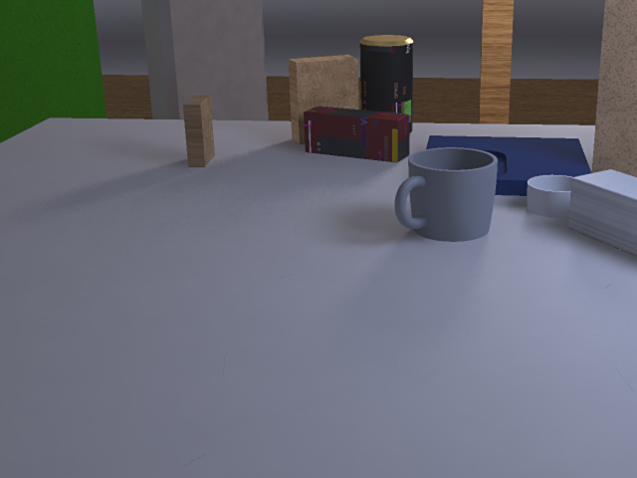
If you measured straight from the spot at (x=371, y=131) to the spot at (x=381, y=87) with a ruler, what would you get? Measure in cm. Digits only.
9.9

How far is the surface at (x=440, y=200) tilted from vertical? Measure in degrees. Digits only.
4

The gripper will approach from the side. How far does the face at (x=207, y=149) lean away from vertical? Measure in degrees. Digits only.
1

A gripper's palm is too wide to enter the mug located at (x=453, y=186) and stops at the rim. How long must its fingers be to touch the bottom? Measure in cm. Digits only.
6.3

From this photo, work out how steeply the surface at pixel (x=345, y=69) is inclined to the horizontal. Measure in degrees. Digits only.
90

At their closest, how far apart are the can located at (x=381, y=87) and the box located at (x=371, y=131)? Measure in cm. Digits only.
5.3

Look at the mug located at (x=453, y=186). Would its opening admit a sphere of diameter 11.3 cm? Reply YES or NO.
NO

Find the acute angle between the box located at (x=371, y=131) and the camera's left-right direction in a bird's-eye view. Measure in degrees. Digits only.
28

